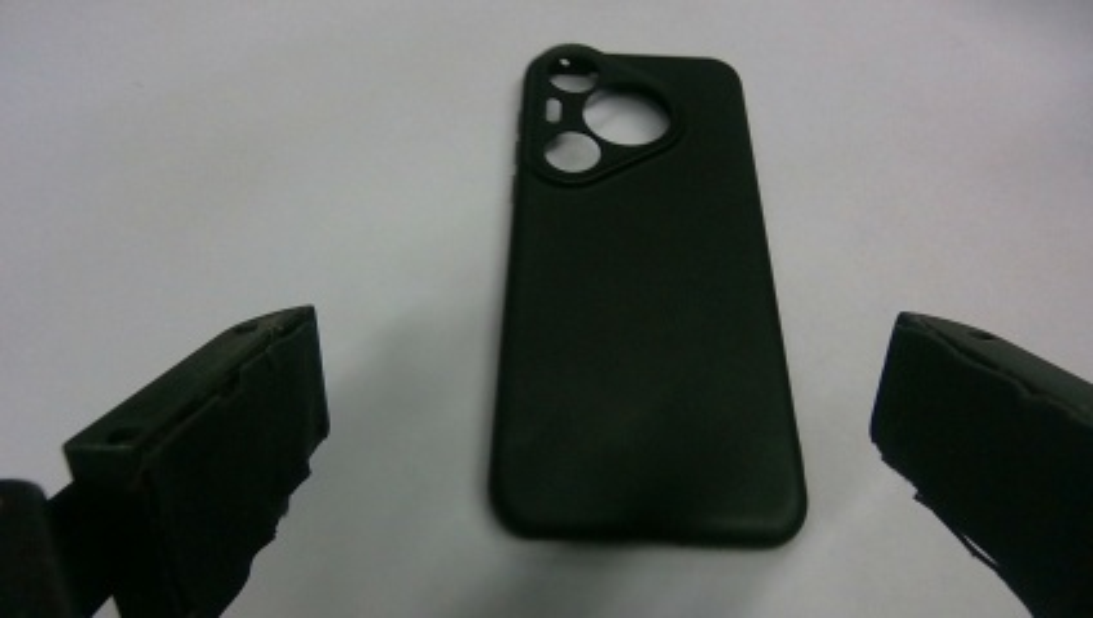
Exceeds 0.038 m in width: the black phone case near (x=648, y=449)?
(1) Yes
(2) No
(1) Yes
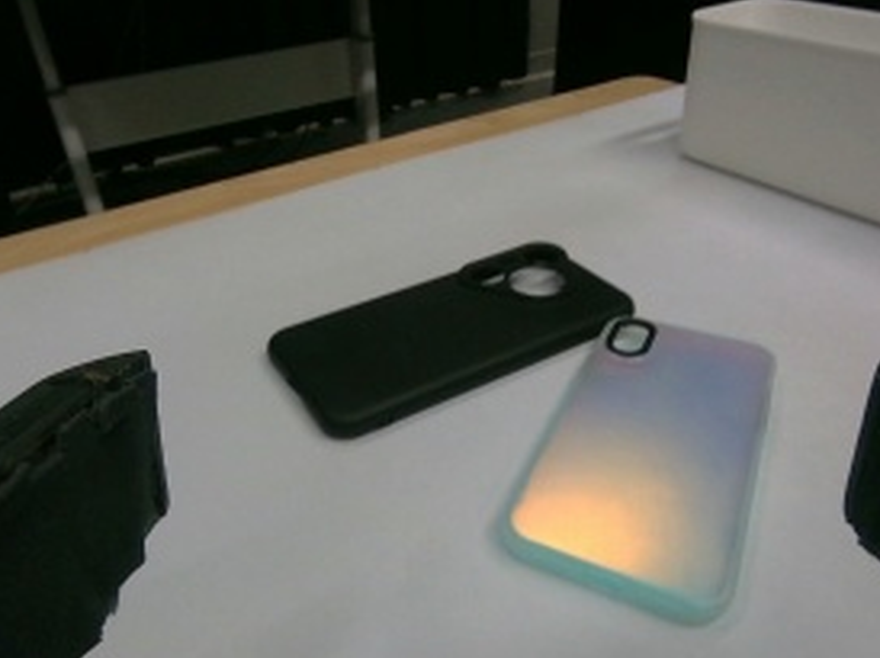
Exceeds 0.041 m in width: the iridescent phone case near (x=627, y=511)?
(1) Yes
(2) No
(1) Yes
